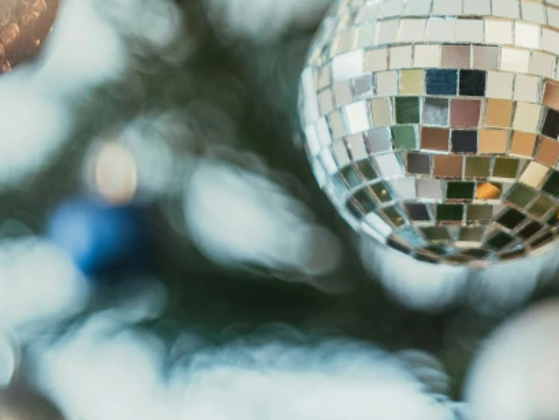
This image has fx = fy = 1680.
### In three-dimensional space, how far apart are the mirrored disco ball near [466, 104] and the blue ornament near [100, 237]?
~6.5in

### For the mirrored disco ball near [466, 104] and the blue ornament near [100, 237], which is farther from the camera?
The blue ornament, I'd say.

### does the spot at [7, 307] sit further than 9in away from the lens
yep

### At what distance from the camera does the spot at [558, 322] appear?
15.6in.

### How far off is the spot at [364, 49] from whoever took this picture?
12.4in.

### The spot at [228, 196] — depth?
Close to 19.1in.

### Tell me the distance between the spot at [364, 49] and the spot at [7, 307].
Estimated: 8.4in.

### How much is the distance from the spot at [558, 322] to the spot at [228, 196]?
Looks like 5.1in.

